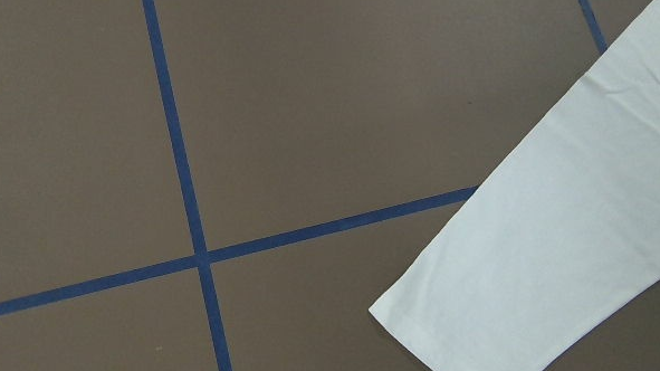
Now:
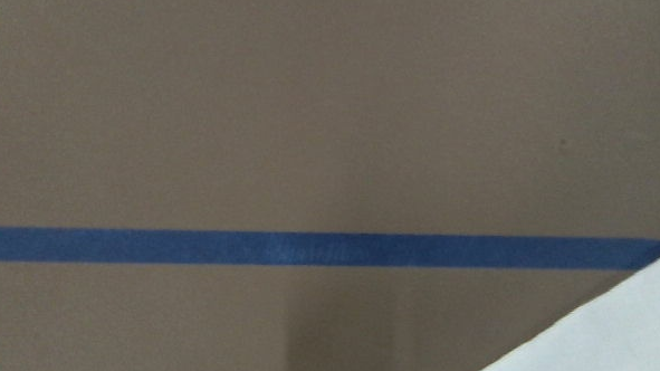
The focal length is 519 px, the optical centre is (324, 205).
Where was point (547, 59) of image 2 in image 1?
[414, 138]
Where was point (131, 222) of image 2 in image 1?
[290, 229]
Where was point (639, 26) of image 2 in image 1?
[441, 119]
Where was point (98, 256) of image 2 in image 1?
[282, 243]
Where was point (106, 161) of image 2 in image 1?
[277, 211]
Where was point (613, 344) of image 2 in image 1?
[469, 226]
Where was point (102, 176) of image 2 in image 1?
[276, 216]
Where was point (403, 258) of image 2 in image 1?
[387, 217]
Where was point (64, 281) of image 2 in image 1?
[273, 255]
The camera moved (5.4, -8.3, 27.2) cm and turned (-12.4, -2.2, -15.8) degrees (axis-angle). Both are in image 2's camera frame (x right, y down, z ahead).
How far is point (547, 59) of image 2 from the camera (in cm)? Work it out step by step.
In image 1: (414, 138)
Lens distortion: small
Corrected for the turn = (414, 138) rotated by (12.4, 2.2, 15.8) degrees = (471, 51)
Parallax in x = 471 − 547 = -76 px
Pixels from centre = 471 − 324 = 147 px
Depth = (focal length × move right − pixels from centre × move ahead) / parallax = (519 × 5.4 − 147 × 27.2) / (-76) = (2802.6 − 3998.4) / (-76) = -1195.8 / (-76) = 15.7 cm
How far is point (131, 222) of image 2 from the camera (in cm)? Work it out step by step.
In image 1: (290, 229)
Lens distortion: small
Corrected for the turn = (290, 229) rotated by (12.4, 2.2, 15.8) degrees = (320, 110)
Parallax in x = 320 − 131 = 189 px
Pixels from centre = 320 − 324 = -4 px
Depth = (focal length × move right − pixels from centre × move ahead) / parallax = (519 × 5.4 − (-4) × 27.2) / 189 = (2802.6 − (-108.8)) / 189 = 2911.4 / 189 = 15.4 cm
